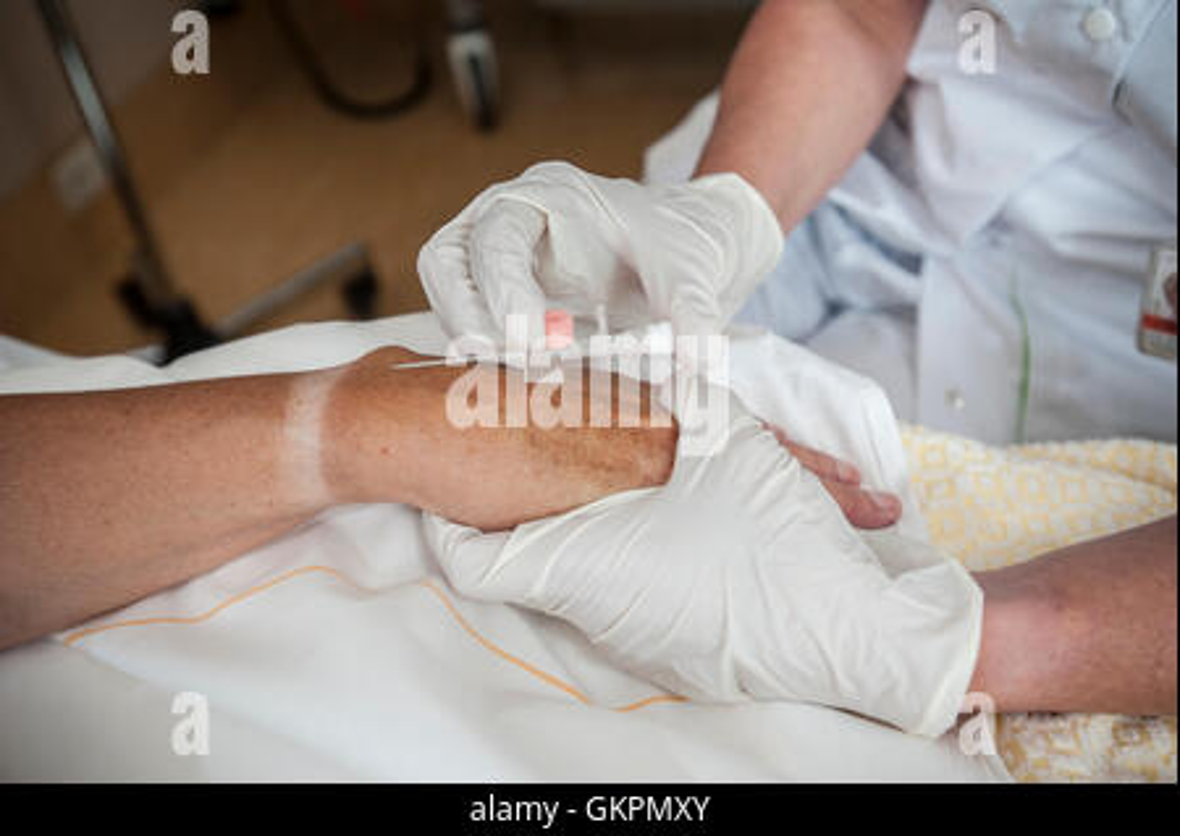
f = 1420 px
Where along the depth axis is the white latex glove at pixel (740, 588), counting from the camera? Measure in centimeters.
Approximately 49.9cm.

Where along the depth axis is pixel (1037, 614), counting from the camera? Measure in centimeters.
Approximately 54.8cm.

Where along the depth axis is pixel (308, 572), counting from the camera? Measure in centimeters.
Approximately 54.1cm.

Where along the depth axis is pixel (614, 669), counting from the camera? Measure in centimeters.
Approximately 53.7cm.

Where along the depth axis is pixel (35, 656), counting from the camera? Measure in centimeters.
Approximately 52.6cm.

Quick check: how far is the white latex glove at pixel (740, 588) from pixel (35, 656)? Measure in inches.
Roughly 10.3in.

